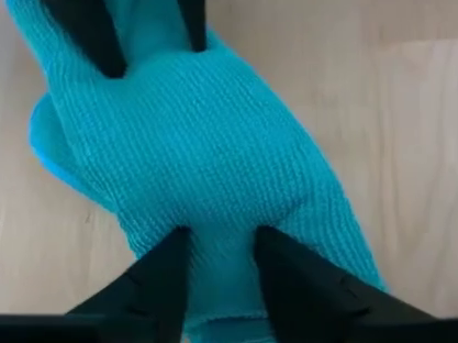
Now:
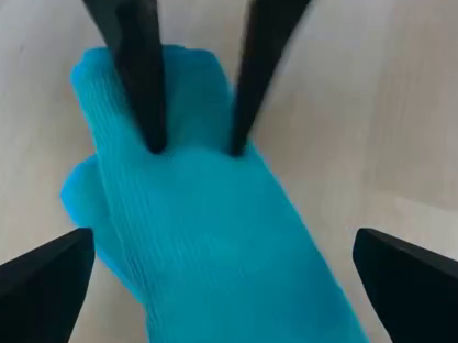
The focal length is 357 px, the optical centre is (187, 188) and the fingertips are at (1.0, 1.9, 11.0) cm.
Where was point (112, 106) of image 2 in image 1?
[49, 23]
